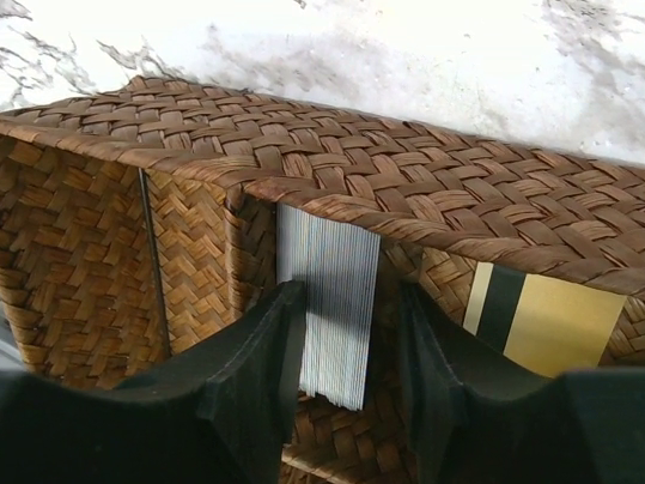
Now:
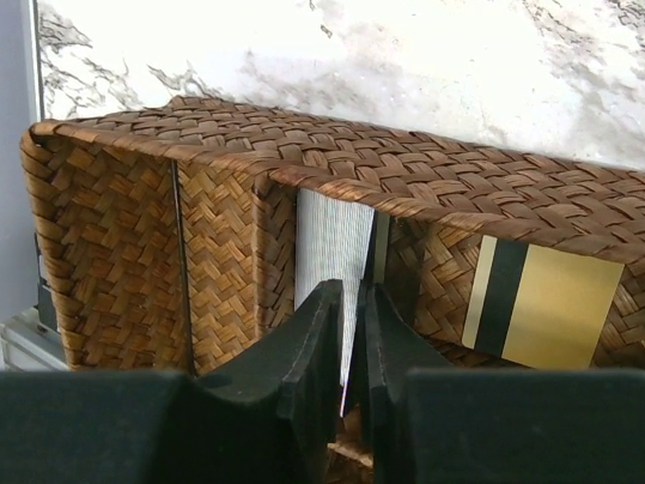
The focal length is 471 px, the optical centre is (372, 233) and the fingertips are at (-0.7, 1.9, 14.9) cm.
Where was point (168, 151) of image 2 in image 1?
[122, 156]
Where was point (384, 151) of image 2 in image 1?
[377, 151]
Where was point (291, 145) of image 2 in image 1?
[269, 147]
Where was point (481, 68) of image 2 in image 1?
[478, 45]
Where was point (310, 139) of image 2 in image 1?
[291, 138]
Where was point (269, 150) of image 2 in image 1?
[244, 155]
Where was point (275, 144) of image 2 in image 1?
[250, 146]
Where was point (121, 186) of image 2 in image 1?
[77, 181]
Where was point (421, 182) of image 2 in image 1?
[422, 195]
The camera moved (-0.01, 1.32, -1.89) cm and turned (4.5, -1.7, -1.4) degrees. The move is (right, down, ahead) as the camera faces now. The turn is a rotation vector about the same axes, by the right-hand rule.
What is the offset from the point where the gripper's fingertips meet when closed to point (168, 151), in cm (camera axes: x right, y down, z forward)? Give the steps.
In image 1: (122, 156)
Lens distortion: small
Corrected for the turn = (122, 156) rotated by (-4.5, 1.7, 1.4) degrees = (143, 189)
Parallax in y = 189 − 151 = 38 px
Pixels from centre = 189 − 233 = -44 px
Depth = (focal length × move down − pixels from centre × move ahead) / parallax = (471 × 1.32 − (-44) × (-1.89)) / 38 = (621.72 − 83.16) / 38 = 538.56 / 38 = 14.2 cm
Right of the camera = (x − centre x) × depth / focal length = (168 − 372) × 14.2 / 471 = -6.2 cm
Down from the camera = (y − centre y) × depth / focal length = (151 − 233) × 14.2 / 471 = -2.5 cm
From the fingertips = (right, down, depth) − fingertips = (-6.2, -2.5, 14.2) − (-0.7, 1.9, 14.9) = (-5.5, -4.4, -0.7) cm
Would closing now pinch that exact spot? no
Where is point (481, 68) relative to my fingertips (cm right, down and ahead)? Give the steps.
In image 1: (478, 45)
Lens distortion: small
Corrected for the turn = (478, 45) rotated by (-4.5, 1.7, 1.4) degrees = (494, 88)
Parallax in y = 88 − 68 = 20 px
Pixels from centre = 88 − 233 = -145 px
Depth = (focal length × move down − pixels from centre × move ahead) / parallax = (471 × 1.32 − (-145) × (-1.89)) / 20 = (621.72 − 274.05) / 20 = 347.67 / 20 = 17.4 cm
Right of the camera = (x − centre x) × depth / focal length = (481 − 372) × 17.4 / 471 = 4.0 cm
Down from the camera = (y − centre y) × depth / focal length = (68 − 233) × 17.4 / 471 = -6.1 cm
From the fingertips = (right, down, depth) − fingertips = (4.0, -6.1, 17.4) − (-0.7, 1.9, 14.9) = (4.7, -8.0, 2.5) cm
Would closing now pinch that exact spot? no
